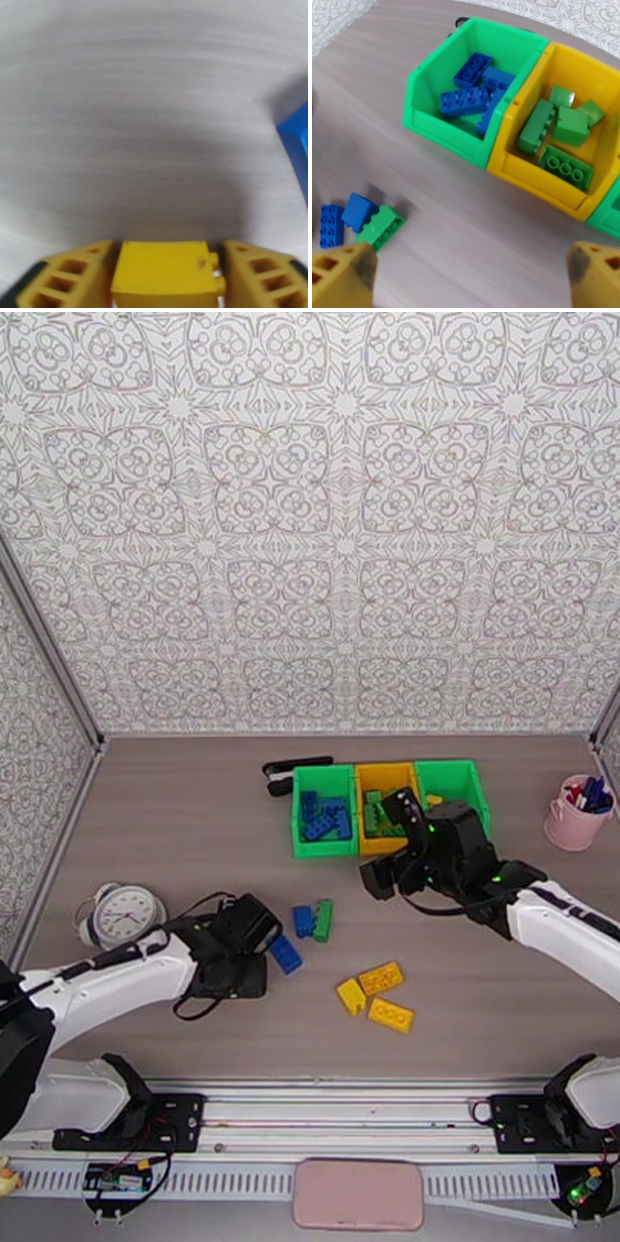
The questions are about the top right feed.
The side offset from the fingertips to the yellow bin near (528, 170) works out to five centimetres right.
Counting only the direction the gripper points, the yellow bin near (528, 170) is ahead of the jaw tips by twelve centimetres.
